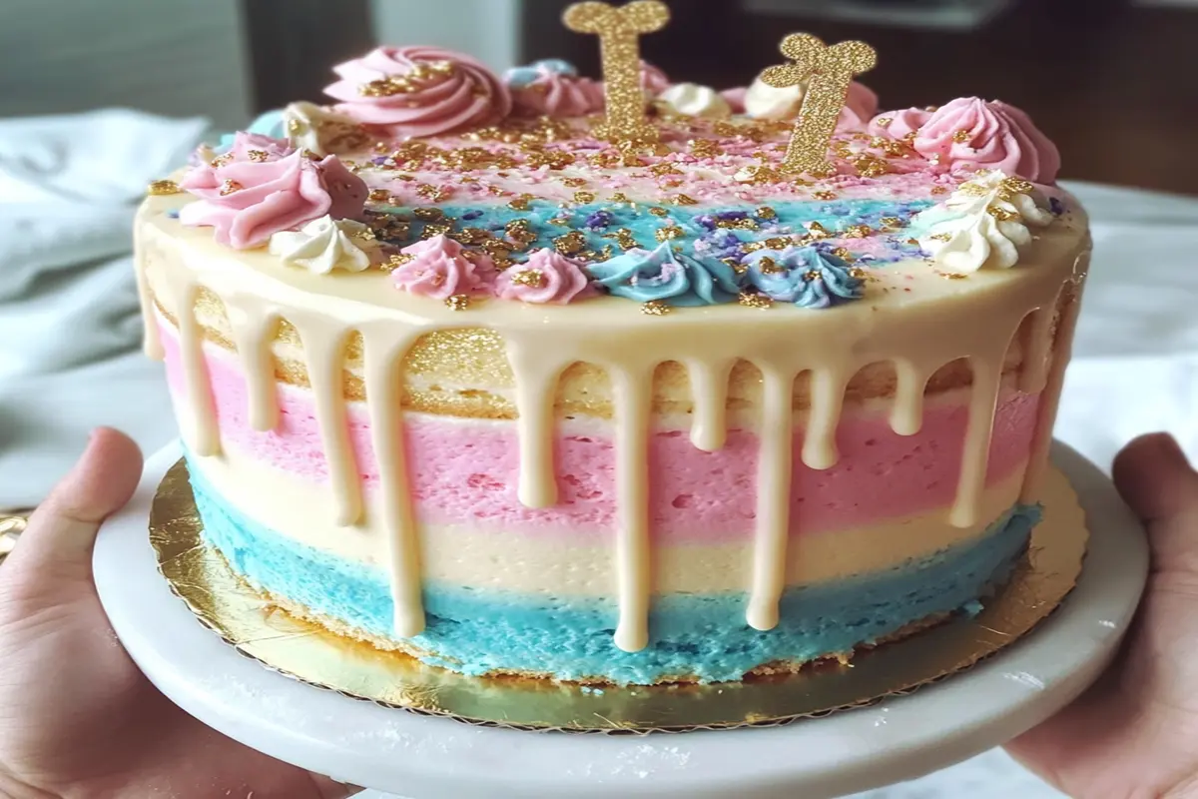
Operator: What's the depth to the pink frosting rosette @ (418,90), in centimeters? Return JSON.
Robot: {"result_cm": 48.8}
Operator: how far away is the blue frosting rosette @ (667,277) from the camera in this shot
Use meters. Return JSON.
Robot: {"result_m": 0.357}
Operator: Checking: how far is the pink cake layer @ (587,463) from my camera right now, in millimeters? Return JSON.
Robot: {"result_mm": 363}
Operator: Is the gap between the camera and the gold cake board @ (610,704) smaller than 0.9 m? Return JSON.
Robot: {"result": true}
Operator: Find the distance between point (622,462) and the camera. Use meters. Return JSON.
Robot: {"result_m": 0.359}
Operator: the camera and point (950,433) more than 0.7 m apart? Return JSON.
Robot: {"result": false}
